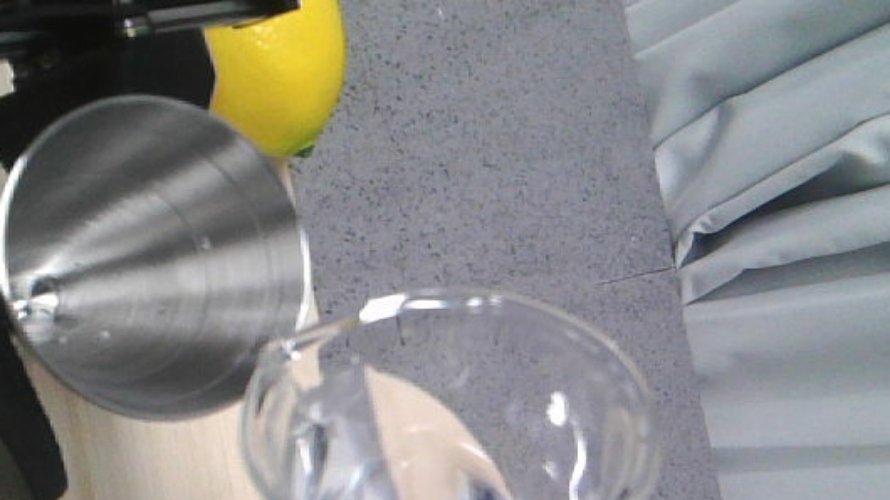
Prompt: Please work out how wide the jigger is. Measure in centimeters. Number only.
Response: 4.4

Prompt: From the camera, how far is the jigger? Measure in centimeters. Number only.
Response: 13.1

